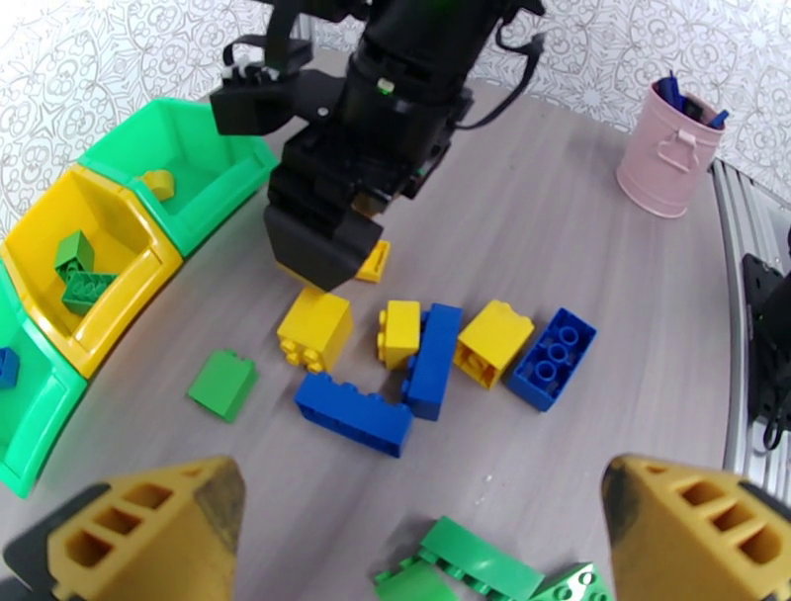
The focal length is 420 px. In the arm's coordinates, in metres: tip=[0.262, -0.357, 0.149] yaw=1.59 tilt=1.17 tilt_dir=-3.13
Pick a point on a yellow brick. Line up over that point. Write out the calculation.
Yellow brick: at (492, 339)
Where the gripper would land: (407, 534)
Error right in the picture ≈ 0.049 m
Error up in the picture ≈ 0.109 m
Picture right, in the arm's axes = (cos(yaw), sin(yaw)) = (cos(1.59), sin(1.59)) = (-0.019, 1.000)
Picture up, in the arm's axes = (-sin(yaw), cos(yaw)) = (-1.000, -0.019)
Move = error right · picture right + error up · picture up = 0.049 · (-0.019, 1.000) + 0.109 · (-1.000, -0.019) = (-0.110, 0.047) m
Goal = tip + move = (0.262, -0.357) + (-0.110, 0.047) = (0.152, -0.310) m
Length of the move = √((-0.110)² + 0.047²) = 0.120 m
Already lined up (within 0.02 m)? 0.120 ≥ 0.02, so no
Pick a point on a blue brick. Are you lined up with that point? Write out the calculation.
Blue brick: at (548, 366)
Where the gripper would land: (407, 534)
Error right in the picture ≈ 0.086 m
Error up in the picture ≈ 0.097 m
Picture right, in the arm's axes = (cos(yaw), sin(yaw)) = (cos(1.59), sin(1.59)) = (-0.019, 1.000)
Picture up, in the arm's axes = (-sin(yaw), cos(yaw)) = (-1.000, -0.019)
Move = error right · picture right + error up · picture up = 0.086 · (-0.019, 1.000) + 0.097 · (-1.000, -0.019) = (-0.099, 0.084) m
Goal = tip + move = (0.262, -0.357) + (-0.099, 0.084) = (0.163, -0.273) m
Length of the move = √((-0.099)² + 0.084²) = 0.130 m
Lined up (within 0.02 m)? 0.130 ≥ 0.02, so no
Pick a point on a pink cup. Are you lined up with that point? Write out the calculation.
Pink cup: at (671, 148)
Where the gripper would land: (407, 534)
Error right in the picture ≈ 0.237 m
Error up in the picture ≈ 0.273 m
Picture right, in the arm's axes = (cos(yaw), sin(yaw)) = (cos(1.59), sin(1.59)) = (-0.019, 1.000)
Picture up, in the arm's axes = (-sin(yaw), cos(yaw)) = (-1.000, -0.019)
Move = error right · picture right + error up · picture up = 0.237 · (-0.019, 1.000) + 0.273 · (-1.000, -0.019) = (-0.278, 0.232) m
Goal = tip + move = (0.262, -0.357) + (-0.278, 0.232) = (-0.016, -0.125) m
Length of the move = √((-0.278)² + 0.232²) = 0.362 m
Lined up (within 0.02 m)? 0.362 ≥ 0.02, so no
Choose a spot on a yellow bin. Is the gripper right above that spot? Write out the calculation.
Yellow bin: at (83, 201)
Where the gripper would land: (407, 534)
Error right in the picture ≈ -0.326 m
Error up in the picture ≈ 0.232 m
Picture right, in the arm's axes = (cos(yaw), sin(yaw)) = (cos(1.59), sin(1.59)) = (-0.019, 1.000)
Picture up, in the arm's axes = (-sin(yaw), cos(yaw)) = (-1.000, -0.019)
Move = error right · picture right + error up · picture up = -0.326 · (-0.019, 1.000) + 0.232 · (-1.000, -0.019) = (-0.226, -0.330) m
Goal = tip + move = (0.262, -0.357) + (-0.226, -0.330) = (0.036, -0.687) m
Length of the move = √((-0.226)² + (-0.330)²) = 0.400 m
Lined up (within 0.02 m)? 0.400 ≥ 0.02, so no
